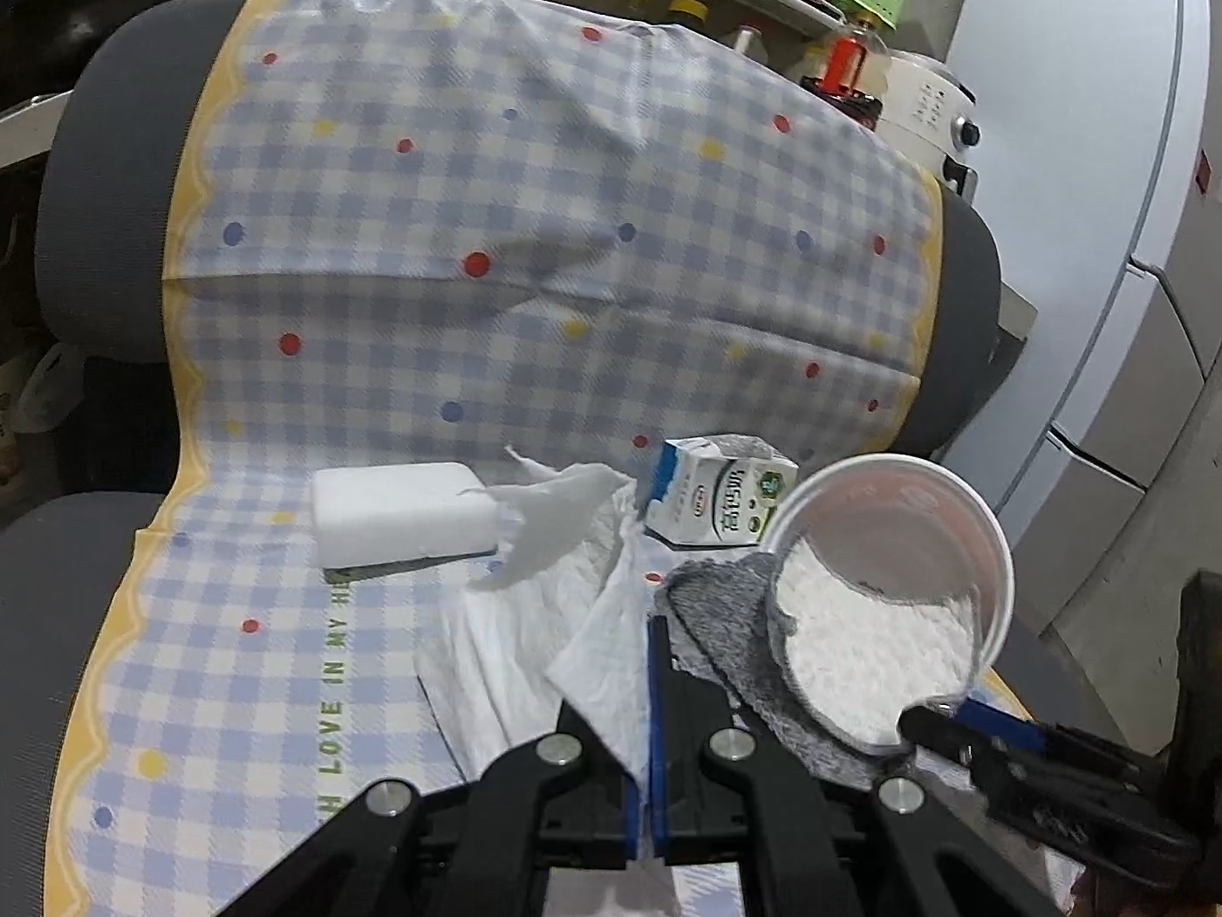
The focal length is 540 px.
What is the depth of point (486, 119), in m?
0.243
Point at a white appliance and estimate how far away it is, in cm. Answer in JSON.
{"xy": [928, 116], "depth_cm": 51.5}
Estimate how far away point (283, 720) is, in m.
0.178
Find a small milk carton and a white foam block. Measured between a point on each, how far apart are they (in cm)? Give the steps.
Small milk carton: at (718, 499), depth ~ 37.3 cm
White foam block: at (397, 518), depth ~ 26.1 cm
Difference in the image plane ~ 18.2 cm
Depth difference = 37.3 - 26.1 = 11.2 cm
Distance = sqrt(difference in the image plane**2 + depth difference**2) = sqrt(18.2**2 + 11.2**2) = 21.4 cm
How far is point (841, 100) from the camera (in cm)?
47.5
